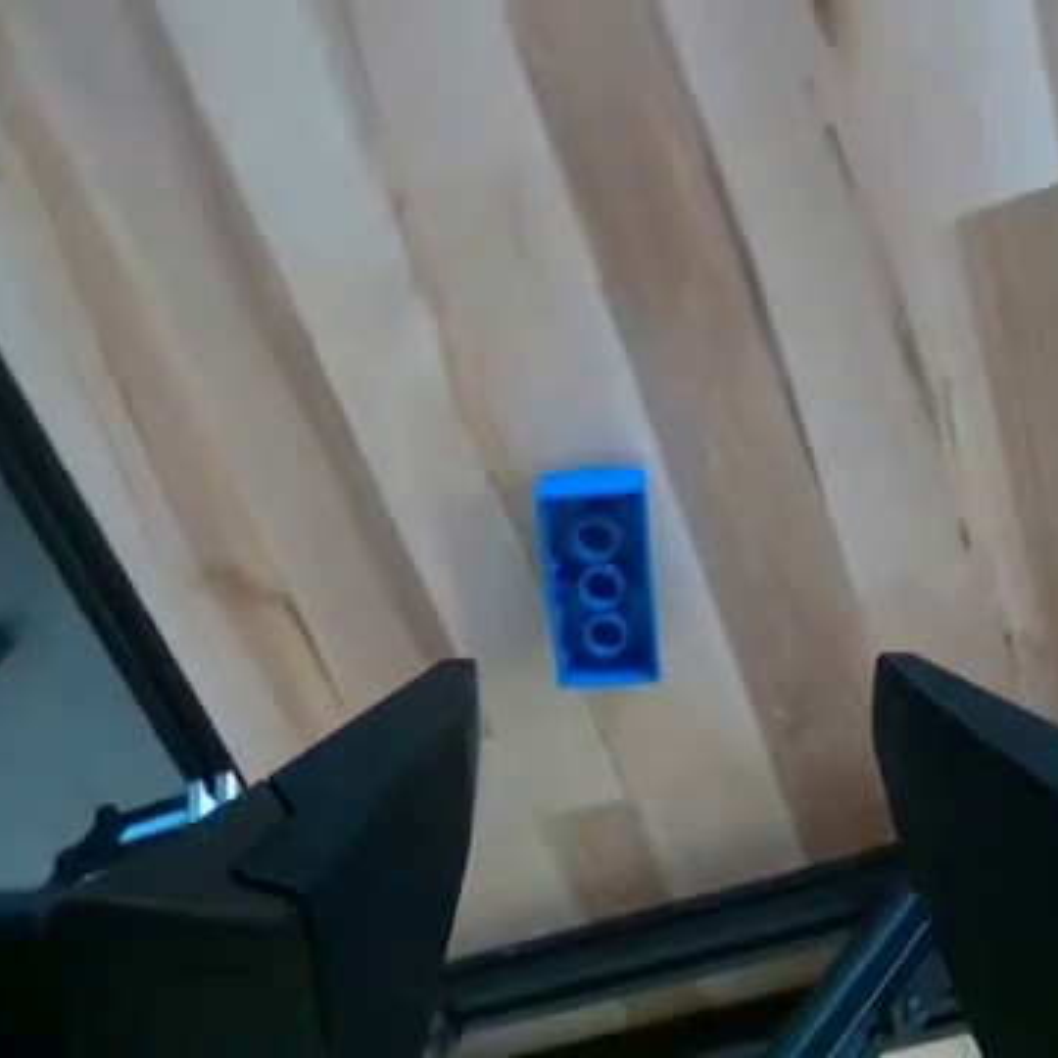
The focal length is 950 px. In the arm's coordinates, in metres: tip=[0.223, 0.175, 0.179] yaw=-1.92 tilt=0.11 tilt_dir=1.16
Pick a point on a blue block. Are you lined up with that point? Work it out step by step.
Blue block: pixel (589, 501)
Going straight down, the gripper lands at: (701, 375)
Offset right in the image ≈ -0.031 m
Offset up in the image ≈ -0.035 m
Image right, in the arm's axes = (cos(yaw), sin(yaw)) = (cos(-1.92), sin(-1.92)) = (-0.342, -0.940)
Image up, in the arm's axes = (-sin(yaw), cos(yaw)) = (0.940, -0.342)
Move = offset right * image right + offset up * image up = -0.031 * (-0.342, -0.940) + (-0.035) * (0.940, -0.342) = (-0.022, 0.041) m
Target = tip + move = (0.223, 0.175) + (-0.022, 0.041) = (0.201, 0.216) m
Distance to move = sqrt((-0.022)^2 + 0.041^2) = 0.047 m
Lined up (within 0.02 m)? 0.047 >= 0.02, so no
